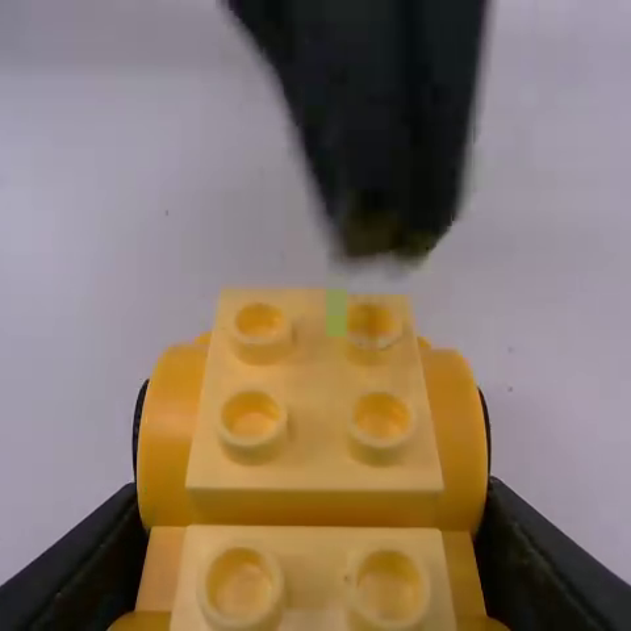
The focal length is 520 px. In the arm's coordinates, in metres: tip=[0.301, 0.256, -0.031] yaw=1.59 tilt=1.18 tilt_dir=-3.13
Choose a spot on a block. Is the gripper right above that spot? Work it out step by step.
Block: pixel (247, 577)
Spot straight below the gripper: (310, 510)
Error right in the picture ≈ -0.007 m
Error up in the picture ≈ -0.020 m
Picture right, in the arm's axes = (cos(yaw), sin(yaw)) = (cos(1.59), sin(1.59)) = (-0.019, 1.000)
Picture up, in the arm's axes = (-sin(yaw), cos(yaw)) = (-1.000, -0.019)
Move = error right * picture right + error up * picture up = -0.007 * (-0.019, 1.000) + (-0.020) * (-1.000, -0.019) = (0.020, -0.007) m
New position = tip + move = (0.301, 0.256) + (0.020, -0.007) = (0.321, 0.249) m
Length of the move = sqrt(0.020^2 + (-0.007)^2) = 0.021 m
Lined up (within 0.02 m)? 0.021 >= 0.02, so no
